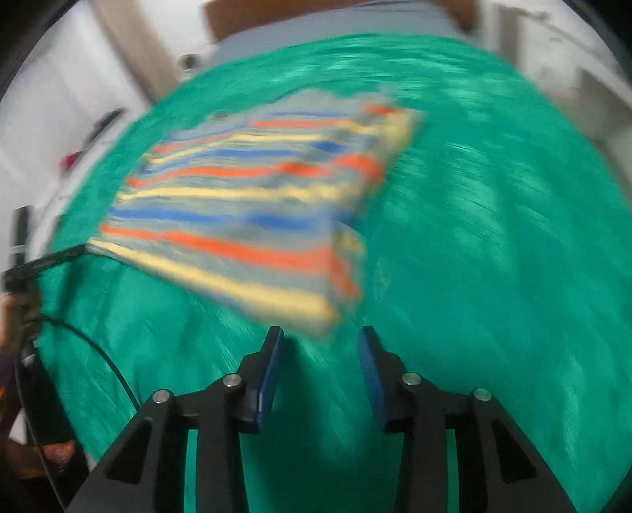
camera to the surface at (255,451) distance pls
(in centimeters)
9.8cm
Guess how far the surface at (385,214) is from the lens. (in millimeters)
152mm
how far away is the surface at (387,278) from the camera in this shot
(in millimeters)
132mm
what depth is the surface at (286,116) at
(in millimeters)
235mm
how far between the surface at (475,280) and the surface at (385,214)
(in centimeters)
7.1cm
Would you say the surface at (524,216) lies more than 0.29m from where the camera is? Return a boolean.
false
